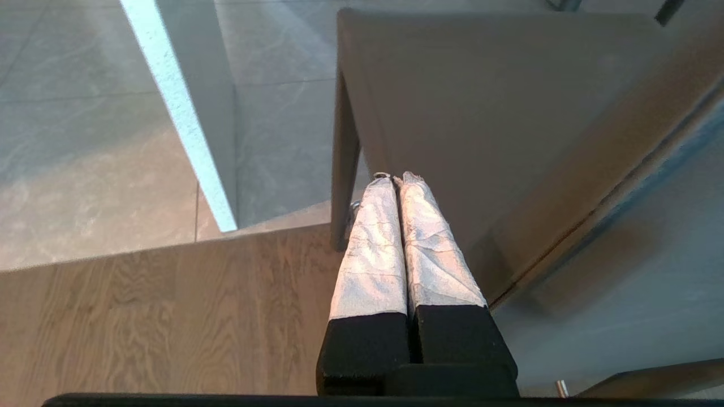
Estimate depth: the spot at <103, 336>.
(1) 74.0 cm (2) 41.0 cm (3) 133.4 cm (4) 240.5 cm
1
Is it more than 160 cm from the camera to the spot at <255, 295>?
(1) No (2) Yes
1
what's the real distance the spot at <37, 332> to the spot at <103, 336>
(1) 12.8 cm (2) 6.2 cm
1
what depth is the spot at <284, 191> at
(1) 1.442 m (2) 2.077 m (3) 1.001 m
3
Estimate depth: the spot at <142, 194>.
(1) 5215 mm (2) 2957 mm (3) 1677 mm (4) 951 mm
4
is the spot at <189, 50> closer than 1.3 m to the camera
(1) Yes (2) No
1
